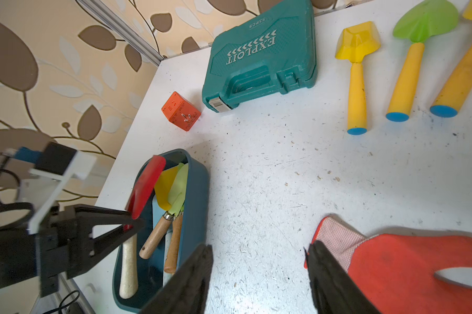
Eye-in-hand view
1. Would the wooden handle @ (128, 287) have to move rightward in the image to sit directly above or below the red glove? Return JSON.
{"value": "yes"}
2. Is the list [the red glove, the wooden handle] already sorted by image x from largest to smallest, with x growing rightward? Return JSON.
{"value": "yes"}
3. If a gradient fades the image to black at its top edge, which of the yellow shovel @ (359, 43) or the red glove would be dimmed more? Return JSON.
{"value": "the yellow shovel"}
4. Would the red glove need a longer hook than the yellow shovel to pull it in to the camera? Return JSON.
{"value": "no"}
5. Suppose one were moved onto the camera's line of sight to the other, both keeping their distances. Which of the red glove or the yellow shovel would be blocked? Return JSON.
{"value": "the yellow shovel"}
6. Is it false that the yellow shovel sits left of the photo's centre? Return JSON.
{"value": "yes"}
